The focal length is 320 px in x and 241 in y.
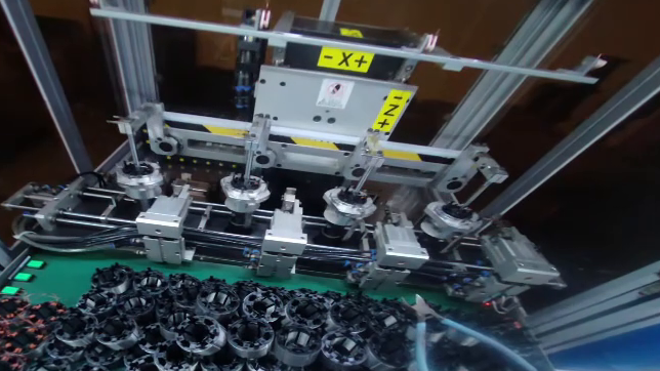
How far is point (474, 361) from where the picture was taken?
1.108ft

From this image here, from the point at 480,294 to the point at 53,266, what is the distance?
0.724 m

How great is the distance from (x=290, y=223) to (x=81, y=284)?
352 millimetres

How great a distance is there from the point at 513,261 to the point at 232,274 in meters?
0.432

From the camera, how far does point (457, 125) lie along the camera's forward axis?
1.252 metres

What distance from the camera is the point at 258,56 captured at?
57.0 cm

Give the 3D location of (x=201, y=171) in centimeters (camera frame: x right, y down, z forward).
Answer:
(-46.2, -7.4, 114.7)

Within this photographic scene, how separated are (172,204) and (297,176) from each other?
36.6cm

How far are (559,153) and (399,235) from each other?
53.6cm

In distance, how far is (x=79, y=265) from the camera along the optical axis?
43.9 cm

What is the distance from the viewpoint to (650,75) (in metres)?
0.774

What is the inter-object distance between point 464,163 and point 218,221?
1.512 feet

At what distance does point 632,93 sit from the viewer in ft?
2.556

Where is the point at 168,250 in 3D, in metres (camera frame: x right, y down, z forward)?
(-0.252, 0.127, 0.449)

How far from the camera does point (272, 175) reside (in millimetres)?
755

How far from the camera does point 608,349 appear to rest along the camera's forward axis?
694 millimetres

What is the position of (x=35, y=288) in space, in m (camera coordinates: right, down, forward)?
(-0.457, 0.197, 0.377)

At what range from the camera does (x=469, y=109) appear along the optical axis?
1234mm
